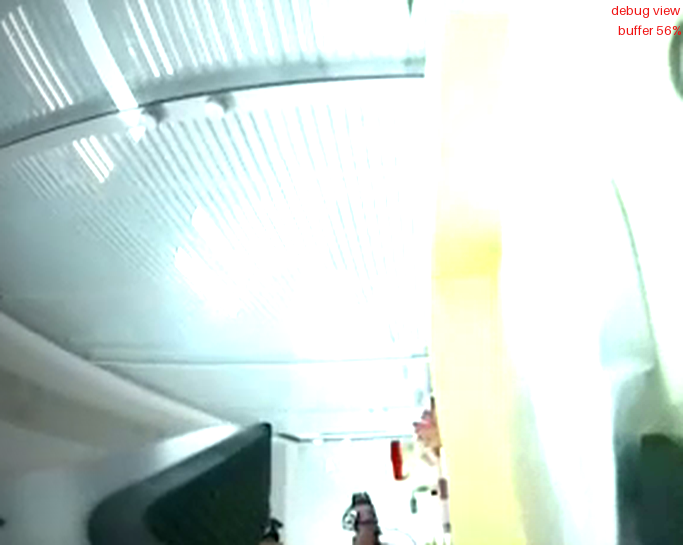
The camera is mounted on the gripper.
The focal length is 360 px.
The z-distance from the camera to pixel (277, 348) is 127.9 centimetres.
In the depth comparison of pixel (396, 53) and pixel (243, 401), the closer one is pixel (396, 53).
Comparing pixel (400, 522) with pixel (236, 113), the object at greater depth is pixel (400, 522).
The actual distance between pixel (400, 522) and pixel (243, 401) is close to 230.7 centimetres.
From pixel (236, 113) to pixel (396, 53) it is 23.4 centimetres.
